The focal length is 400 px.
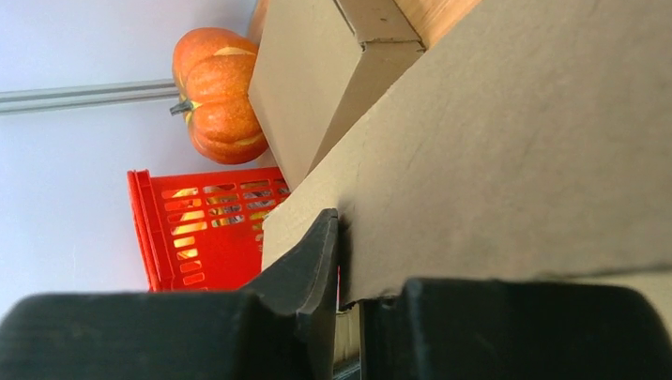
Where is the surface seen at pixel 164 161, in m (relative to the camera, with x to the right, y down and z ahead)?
(-0.349, -0.058, 0.830)

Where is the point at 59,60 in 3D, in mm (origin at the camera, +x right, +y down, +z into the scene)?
(-474, -223, 692)

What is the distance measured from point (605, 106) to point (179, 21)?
0.748 metres

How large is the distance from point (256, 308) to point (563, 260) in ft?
0.169

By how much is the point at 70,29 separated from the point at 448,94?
2.380 feet

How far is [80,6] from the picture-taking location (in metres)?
0.592

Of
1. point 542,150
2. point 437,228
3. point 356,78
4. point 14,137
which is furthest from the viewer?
point 14,137

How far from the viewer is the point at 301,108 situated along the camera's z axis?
0.446m

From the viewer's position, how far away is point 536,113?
7.7 cm

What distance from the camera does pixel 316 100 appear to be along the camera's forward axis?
411 mm

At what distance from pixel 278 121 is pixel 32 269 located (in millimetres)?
526

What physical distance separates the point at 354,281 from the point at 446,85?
62mm

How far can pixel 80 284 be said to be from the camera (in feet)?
2.353

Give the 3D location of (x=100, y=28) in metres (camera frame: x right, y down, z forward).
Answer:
(-0.378, -0.260, 0.645)

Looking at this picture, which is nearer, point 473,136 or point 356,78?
point 473,136

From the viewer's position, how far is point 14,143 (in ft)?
2.415

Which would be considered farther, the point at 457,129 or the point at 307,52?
the point at 307,52

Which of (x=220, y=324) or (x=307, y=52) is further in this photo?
(x=307, y=52)

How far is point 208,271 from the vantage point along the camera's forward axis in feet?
1.640

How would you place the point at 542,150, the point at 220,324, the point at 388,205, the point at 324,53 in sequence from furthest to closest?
the point at 324,53 > the point at 388,205 > the point at 542,150 > the point at 220,324

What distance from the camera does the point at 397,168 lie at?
0.386ft

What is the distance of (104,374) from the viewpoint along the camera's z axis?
0.031 metres
